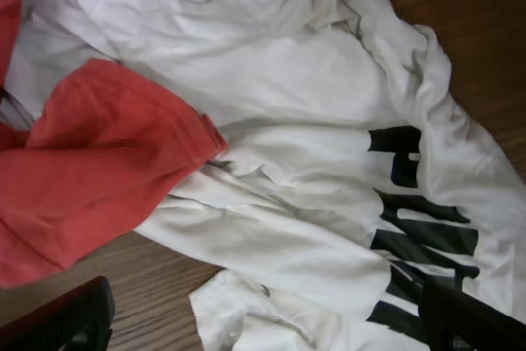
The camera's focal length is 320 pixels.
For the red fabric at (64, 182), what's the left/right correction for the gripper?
For the red fabric at (64, 182): 11.8 centimeters left.

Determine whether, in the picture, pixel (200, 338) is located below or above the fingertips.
Pixel (200, 338) appears below the fingertips in the picture.

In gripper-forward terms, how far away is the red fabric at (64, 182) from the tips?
I'd say 8.9 centimeters.

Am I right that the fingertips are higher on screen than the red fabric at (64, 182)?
No.

